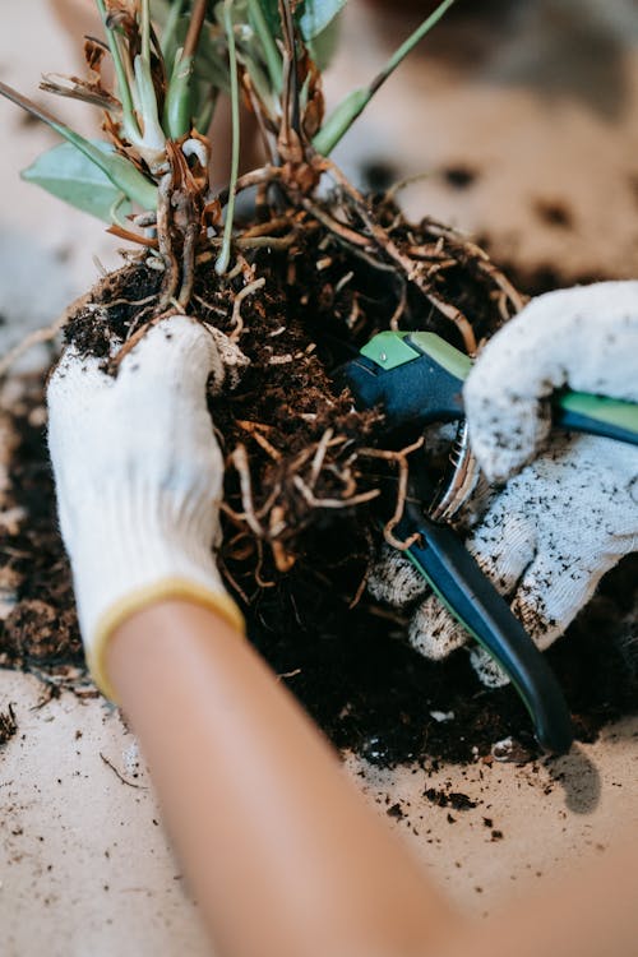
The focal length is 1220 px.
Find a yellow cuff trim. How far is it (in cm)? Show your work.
Position in the image: (143, 602)
Endpoints: (87, 650), (225, 592)
Span in the image = √((225 - 87)² + (650 - 592)²) = 150 px
True span ≈ 5.9 cm
Depth = focal length × true span / span in the image = 1220 × 5.9 / 150 = 48.0 cm
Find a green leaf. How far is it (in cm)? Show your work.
Position in the image: (78, 180)
Endpoints: (37, 158), (129, 209)
Span in the image = √((129 - 37)² + (209 - 158)²) = 105 px
True span ≈ 5.8 cm
Depth = focal length × true span / span in the image = 1220 × 5.8 / 105 = 67.4 cm
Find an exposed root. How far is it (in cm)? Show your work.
Position in the image: (400, 489)
Endpoints: (396, 452), (401, 550)
Span in the image = √((401 - 396)² + (550 - 452)²) = 98 px
True span ≈ 4.7 cm
Depth = focal length × true span / span in the image = 1220 × 4.7 / 98 = 58.5 cm
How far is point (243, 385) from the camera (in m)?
0.603
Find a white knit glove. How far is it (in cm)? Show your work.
Position in the image: (139, 481)
Endpoints: (112, 696), (158, 324)
Span in the image = √((158 - 112)² + (696 - 324)²) = 375 px
True span ≈ 16.0 cm
Depth = focal length × true span / span in the image = 1220 × 16.0 / 375 = 52.1 cm
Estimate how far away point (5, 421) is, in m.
0.832
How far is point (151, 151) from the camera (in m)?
0.623
